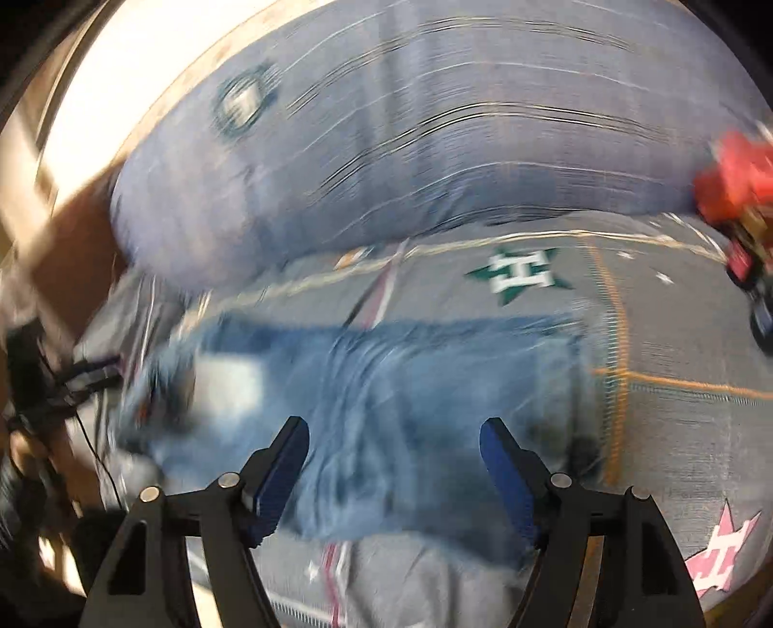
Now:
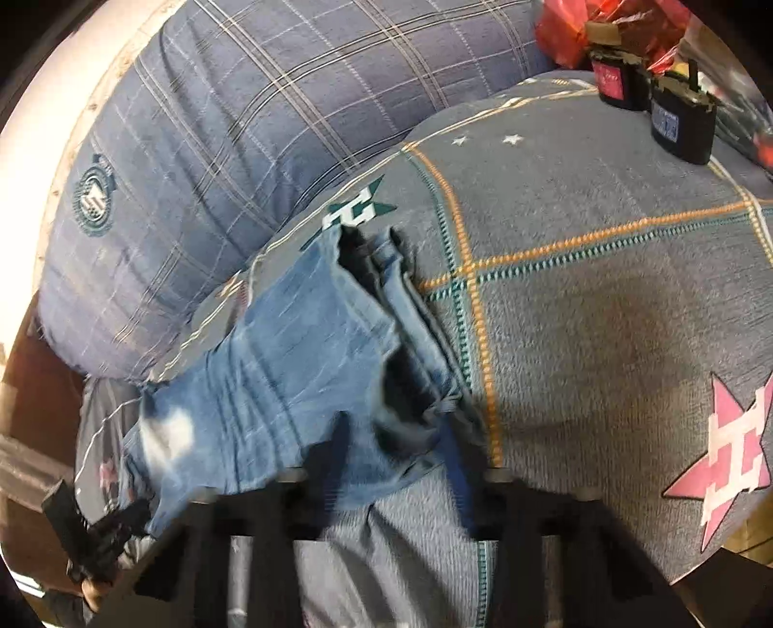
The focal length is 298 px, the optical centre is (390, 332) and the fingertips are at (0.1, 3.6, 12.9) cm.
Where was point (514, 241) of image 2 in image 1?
[653, 366]
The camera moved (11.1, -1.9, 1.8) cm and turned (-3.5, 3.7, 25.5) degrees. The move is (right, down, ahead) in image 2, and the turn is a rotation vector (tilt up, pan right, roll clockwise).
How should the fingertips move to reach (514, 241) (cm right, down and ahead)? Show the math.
In image 1: (653, 366)
Lens distortion: too large to triangulate
Depth by eye ≈ 15.7 cm
Right of the camera ≈ 7.2 cm
Down from the camera ≈ -5.3 cm
From the fingertips = (right, down, depth) - fingertips = (7.2, -5.3, 15.7) - (0.1, 3.6, 12.9) = (7.1, -8.9, 2.8) cm
Between the fingers? no
